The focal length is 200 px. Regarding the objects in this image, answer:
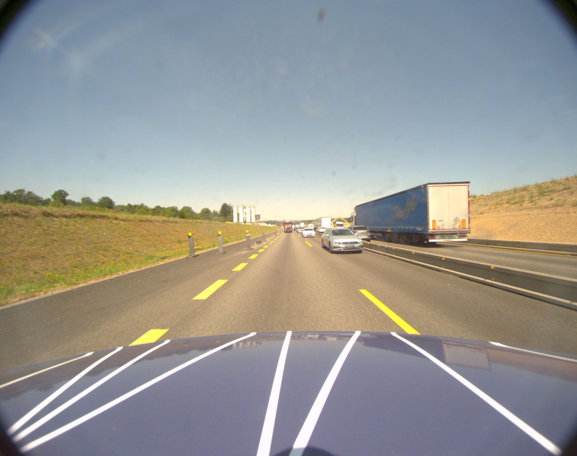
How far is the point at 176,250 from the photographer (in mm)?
16920

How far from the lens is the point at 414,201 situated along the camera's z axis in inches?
535

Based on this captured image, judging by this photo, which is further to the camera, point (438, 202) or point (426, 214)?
point (426, 214)

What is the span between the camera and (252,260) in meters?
10.6

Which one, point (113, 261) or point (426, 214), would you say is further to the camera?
point (426, 214)

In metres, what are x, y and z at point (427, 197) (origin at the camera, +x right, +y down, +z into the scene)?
(8.39, -2.01, 12.32)

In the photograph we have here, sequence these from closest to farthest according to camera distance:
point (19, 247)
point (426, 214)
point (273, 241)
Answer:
1. point (19, 247)
2. point (426, 214)
3. point (273, 241)

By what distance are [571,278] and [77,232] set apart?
837 inches

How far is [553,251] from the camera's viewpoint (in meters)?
9.08

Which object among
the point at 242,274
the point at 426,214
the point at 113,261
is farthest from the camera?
the point at 426,214

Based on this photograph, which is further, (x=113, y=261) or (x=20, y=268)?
(x=113, y=261)

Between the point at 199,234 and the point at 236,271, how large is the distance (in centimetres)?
1916

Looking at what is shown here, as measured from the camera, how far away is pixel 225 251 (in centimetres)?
1554

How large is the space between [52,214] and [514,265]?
881 inches

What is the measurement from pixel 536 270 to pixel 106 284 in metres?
14.7

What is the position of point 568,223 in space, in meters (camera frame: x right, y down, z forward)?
(37.14, -0.92, 26.99)

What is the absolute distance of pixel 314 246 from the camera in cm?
1699

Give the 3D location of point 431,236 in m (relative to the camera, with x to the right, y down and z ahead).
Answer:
(9.06, 0.37, 12.89)

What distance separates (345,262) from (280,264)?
2.98 meters

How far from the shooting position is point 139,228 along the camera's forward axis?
17140mm

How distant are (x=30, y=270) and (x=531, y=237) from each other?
48.7 meters

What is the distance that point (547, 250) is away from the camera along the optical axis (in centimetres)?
930

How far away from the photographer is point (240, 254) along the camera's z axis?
13.5 m
